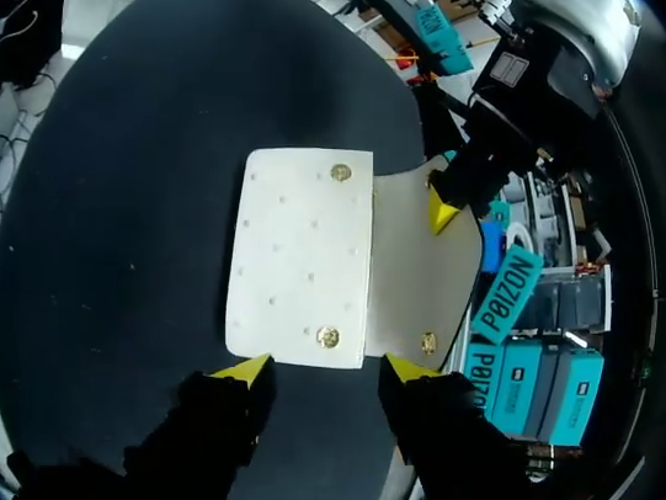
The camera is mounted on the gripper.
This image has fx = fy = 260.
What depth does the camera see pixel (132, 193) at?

19 cm.

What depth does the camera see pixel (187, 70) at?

22 cm.

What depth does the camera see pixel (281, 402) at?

28 cm.

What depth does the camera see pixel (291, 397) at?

29 cm.

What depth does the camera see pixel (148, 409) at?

17 cm.

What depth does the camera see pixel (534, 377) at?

64 cm.

